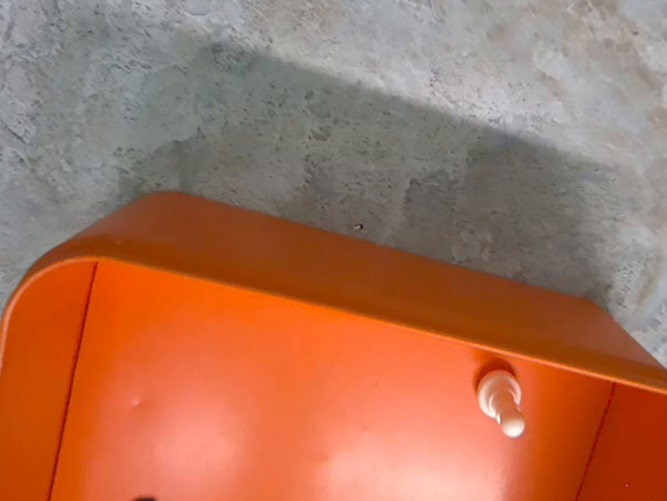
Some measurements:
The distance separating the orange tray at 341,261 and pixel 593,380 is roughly 10.8 cm.
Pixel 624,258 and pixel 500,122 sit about 6.7 cm from each other.
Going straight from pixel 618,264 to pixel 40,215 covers 19.3 cm.
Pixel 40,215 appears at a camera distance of 20.2 cm.
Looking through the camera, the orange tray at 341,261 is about 17.5 cm away.
